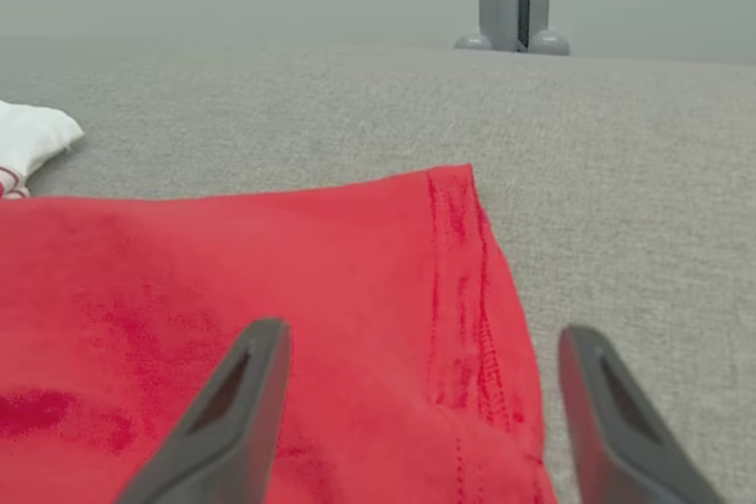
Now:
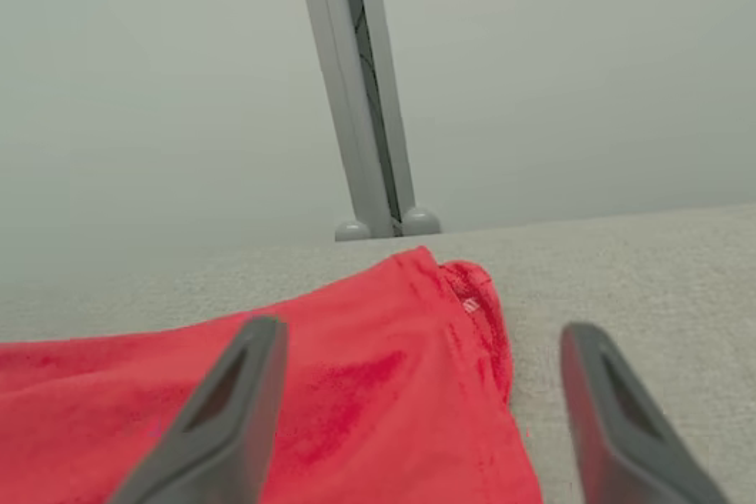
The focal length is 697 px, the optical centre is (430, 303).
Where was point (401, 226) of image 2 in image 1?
[527, 47]
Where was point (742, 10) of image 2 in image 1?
out of view
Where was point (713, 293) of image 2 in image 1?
out of view
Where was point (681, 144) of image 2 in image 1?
out of view
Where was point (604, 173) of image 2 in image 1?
out of view
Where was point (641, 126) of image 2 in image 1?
out of view
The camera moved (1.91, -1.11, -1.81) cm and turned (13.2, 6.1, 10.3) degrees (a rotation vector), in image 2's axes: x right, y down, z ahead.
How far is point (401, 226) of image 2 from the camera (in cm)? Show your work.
Same point in image 1: (527, 47)
Lens distortion: small
Without the rotation = (527, 47) rotated by (-13.2, -6.1, -10.3) degrees = (419, 212)
Disparity in x = 419 - 401 = 18 px
Pixels from centre = 419 - 430 = -11 px
Depth = (focal length · move right - pixels from centre · move ahead) / disparity = (697 · 1.91 - (-11) · (-1.81)) / 18 = (1331.27 - 19.91) / 18 = 1311.36 / 18 = 72.9 cm
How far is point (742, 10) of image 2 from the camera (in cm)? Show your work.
Same point in image 1: out of view, so can't triangulate
Estimated depth ≈ 57.7 cm
